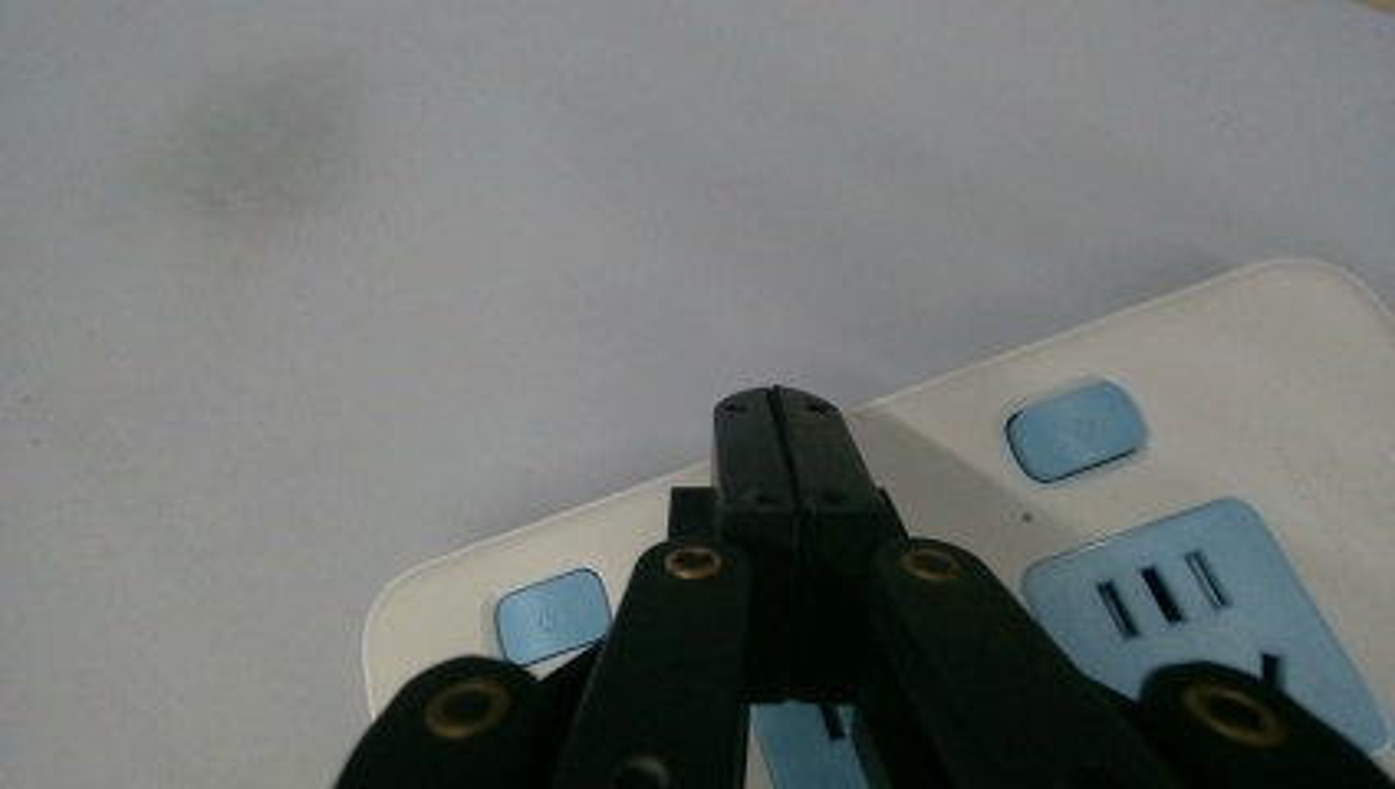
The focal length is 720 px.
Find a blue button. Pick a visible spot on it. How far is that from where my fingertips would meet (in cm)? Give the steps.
Where the fingertips would meet: pixel (752, 435), depth ≈ 11.2 cm
Blue button: pixel (551, 616), depth ≈ 11.0 cm
Ahead = object depth - fingertip depth = 11.0 - 11.2 = -0.2 cm
Right of the fingertips ≈ -3.1 cm
Down from the fingertips ≈ 2.8 cm
Distance = sqrt(ahead^2 + right^2 + down^2) = sqrt((-0.2)^2 + (-3.1)^2 + 2.8^2) = 4.2 cm
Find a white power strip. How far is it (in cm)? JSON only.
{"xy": [1248, 359], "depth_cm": 10.7}
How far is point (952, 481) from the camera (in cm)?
10.7
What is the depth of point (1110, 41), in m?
0.16
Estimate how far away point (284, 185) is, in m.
0.18
